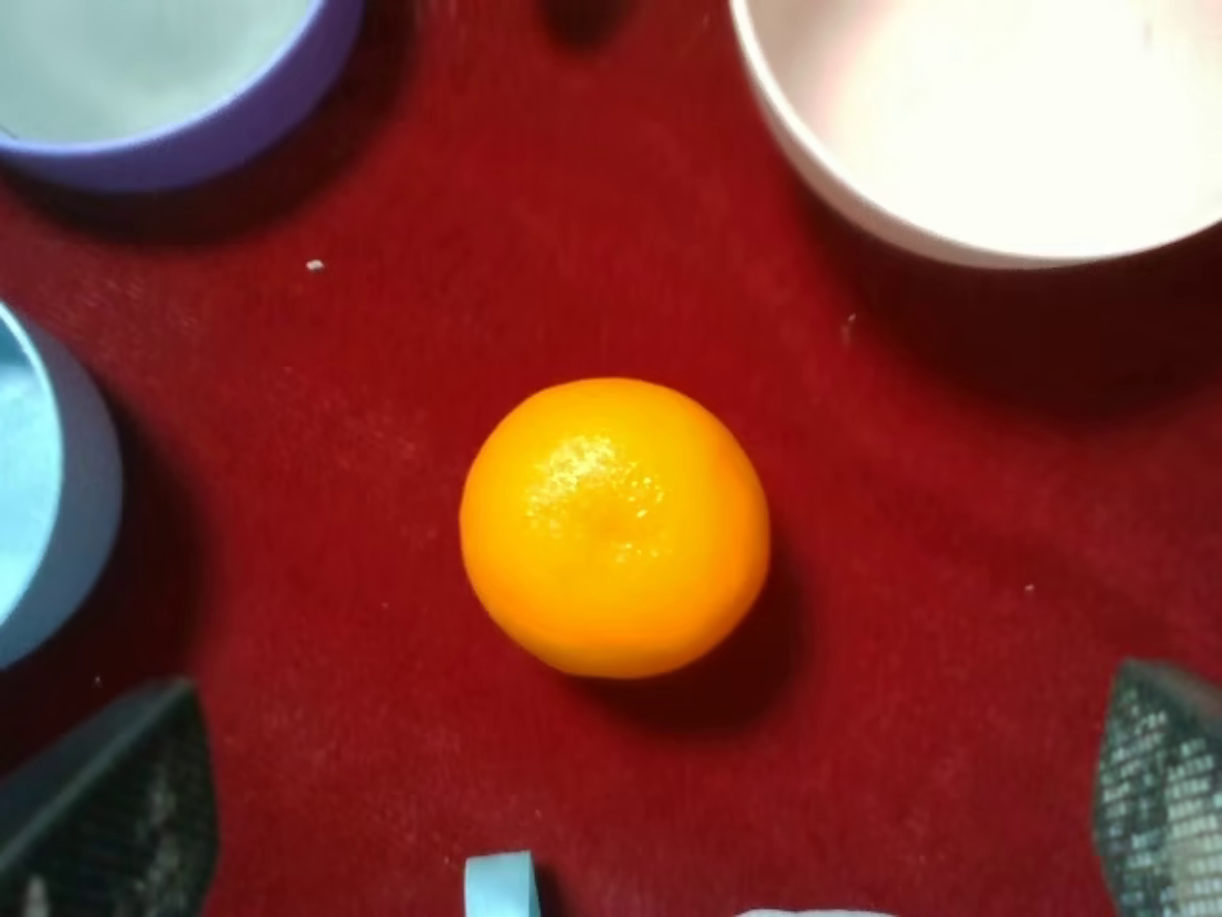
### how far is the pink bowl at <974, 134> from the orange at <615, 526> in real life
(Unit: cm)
17.3 cm

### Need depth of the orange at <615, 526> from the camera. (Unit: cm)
26.0 cm

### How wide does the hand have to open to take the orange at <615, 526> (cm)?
7.4 cm

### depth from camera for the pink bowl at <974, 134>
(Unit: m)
0.343 m

